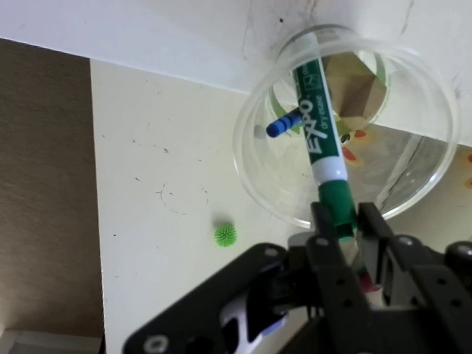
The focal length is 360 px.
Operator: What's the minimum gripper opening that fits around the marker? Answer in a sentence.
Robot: The true width of the marker is 1.7 cm.
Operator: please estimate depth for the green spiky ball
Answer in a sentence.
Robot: Looking through the camera, the green spiky ball is about 61.7 cm away.
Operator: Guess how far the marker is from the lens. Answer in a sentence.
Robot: The range from the camera to the marker is 18.9 cm.
